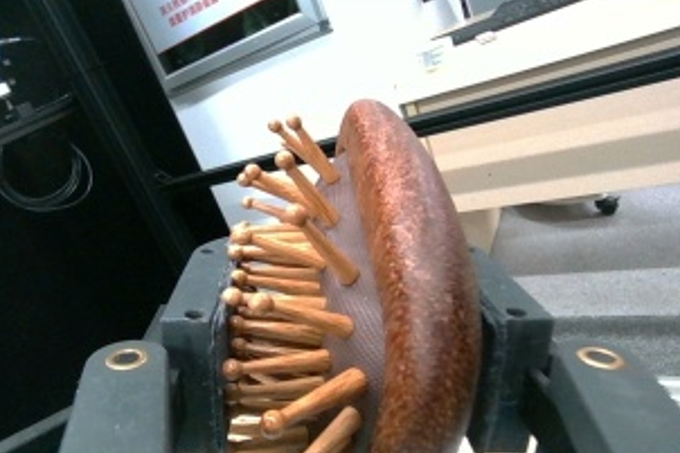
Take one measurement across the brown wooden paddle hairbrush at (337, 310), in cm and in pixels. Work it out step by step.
True size ≈ 4.1 cm
Endpoints: (225, 300), (479, 324)
Apparent size = sqrt((479 - 225)^2 + (324 - 300)^2) = 255 px
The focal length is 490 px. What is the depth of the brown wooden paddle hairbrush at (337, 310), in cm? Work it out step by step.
Depth = focal length * true size / apparent size = 490 * 4.1 / 255 = 7.9 cm
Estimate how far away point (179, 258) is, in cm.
153.7
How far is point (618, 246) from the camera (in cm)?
149.1
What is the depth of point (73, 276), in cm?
141.8
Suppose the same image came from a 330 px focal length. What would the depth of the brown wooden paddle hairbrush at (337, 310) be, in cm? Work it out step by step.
Depth = focal length * true size / apparent size = 330 * 4.1 / 255 = 5.3 cm
